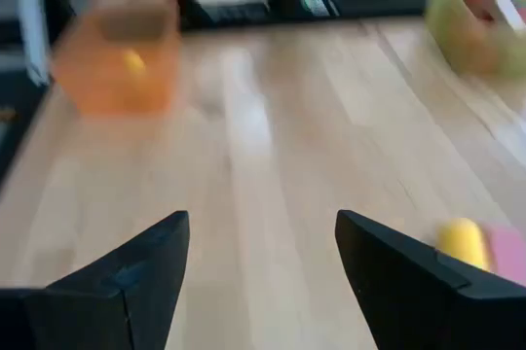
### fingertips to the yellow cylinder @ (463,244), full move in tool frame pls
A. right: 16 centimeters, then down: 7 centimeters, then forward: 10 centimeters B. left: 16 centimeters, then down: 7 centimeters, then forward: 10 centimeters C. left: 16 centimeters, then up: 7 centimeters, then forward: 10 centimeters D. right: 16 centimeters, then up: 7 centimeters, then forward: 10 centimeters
A.

